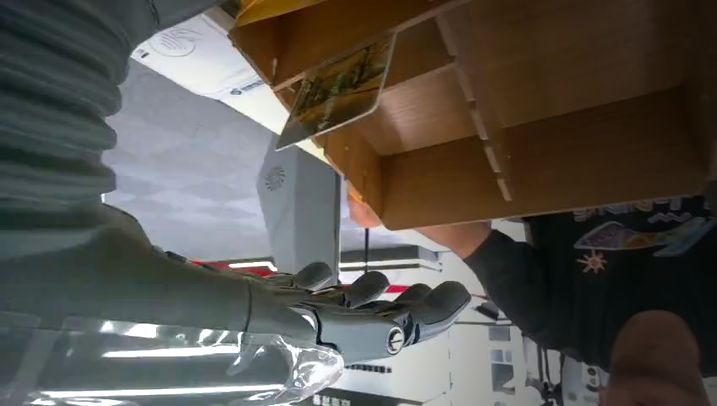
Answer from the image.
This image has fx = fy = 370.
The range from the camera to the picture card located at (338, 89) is 6.4in.
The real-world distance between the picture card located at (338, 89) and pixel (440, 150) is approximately 5.0in.
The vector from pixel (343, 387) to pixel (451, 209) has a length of 218.2in.
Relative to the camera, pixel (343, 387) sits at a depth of 202.8in.
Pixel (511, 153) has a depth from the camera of 9.5in.
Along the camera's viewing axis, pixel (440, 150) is 10.6in out.
